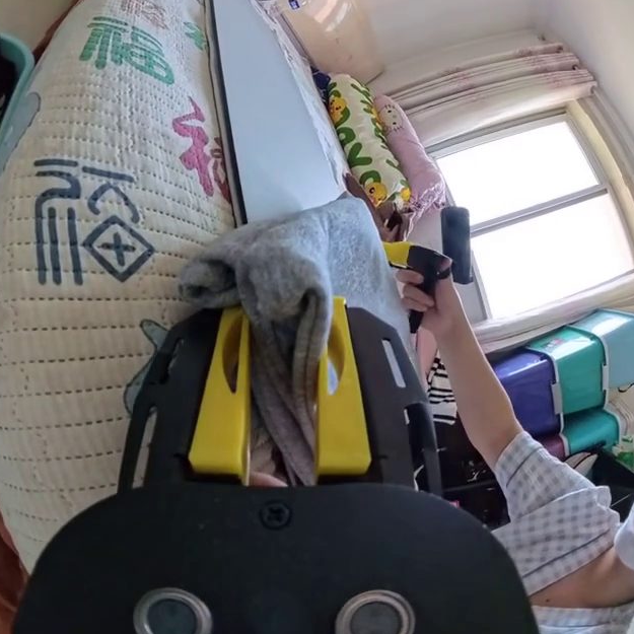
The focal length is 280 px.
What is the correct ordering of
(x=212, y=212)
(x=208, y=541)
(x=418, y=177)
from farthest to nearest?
(x=418, y=177) > (x=212, y=212) > (x=208, y=541)

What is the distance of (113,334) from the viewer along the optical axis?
0.356ft

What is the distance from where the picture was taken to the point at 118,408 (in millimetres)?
102

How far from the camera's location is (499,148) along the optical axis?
1.85 meters

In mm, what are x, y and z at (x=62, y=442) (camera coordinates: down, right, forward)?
(55, -100, 80)

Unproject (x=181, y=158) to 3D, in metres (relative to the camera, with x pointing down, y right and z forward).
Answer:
(-0.116, -0.099, 0.172)

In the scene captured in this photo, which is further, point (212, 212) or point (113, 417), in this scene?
point (212, 212)

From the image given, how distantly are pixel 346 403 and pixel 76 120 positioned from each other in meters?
0.21

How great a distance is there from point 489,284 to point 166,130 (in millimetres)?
2283

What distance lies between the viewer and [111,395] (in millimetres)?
101

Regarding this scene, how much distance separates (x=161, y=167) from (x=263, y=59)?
575mm

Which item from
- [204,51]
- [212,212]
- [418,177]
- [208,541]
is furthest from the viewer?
[418,177]

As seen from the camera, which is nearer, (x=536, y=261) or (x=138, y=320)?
(x=138, y=320)

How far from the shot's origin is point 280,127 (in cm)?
38.6

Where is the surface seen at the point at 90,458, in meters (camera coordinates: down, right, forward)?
(0.061, -0.090, 0.086)

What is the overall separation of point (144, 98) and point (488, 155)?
261.7cm

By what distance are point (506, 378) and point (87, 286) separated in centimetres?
160.2

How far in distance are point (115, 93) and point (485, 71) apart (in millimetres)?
2699

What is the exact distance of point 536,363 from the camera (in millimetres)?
1210

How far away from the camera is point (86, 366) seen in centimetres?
9.5

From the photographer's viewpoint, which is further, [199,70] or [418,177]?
[418,177]

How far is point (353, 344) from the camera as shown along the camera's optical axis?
0.316 feet

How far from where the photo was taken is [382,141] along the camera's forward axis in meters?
1.47
